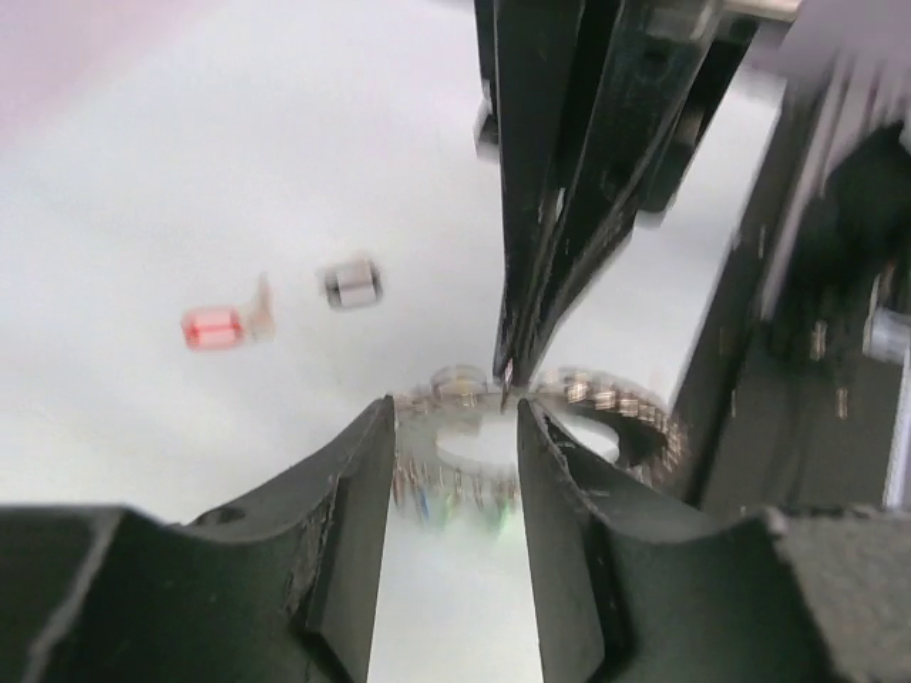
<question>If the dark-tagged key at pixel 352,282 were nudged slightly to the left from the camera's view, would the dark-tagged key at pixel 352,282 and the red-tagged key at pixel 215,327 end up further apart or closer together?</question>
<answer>closer together</answer>
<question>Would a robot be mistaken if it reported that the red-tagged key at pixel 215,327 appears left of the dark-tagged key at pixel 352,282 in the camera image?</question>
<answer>no</answer>
